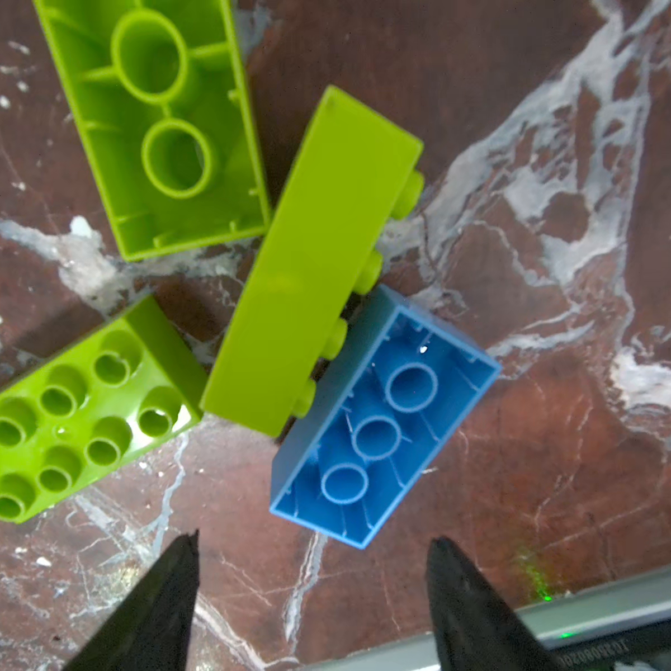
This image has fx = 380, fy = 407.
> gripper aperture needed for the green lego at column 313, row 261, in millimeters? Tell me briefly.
24 millimeters
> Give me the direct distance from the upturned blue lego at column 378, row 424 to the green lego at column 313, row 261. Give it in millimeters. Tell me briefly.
About 51 millimeters, straight-line.
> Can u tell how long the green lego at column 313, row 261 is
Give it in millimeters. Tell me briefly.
Around 63 millimeters long.
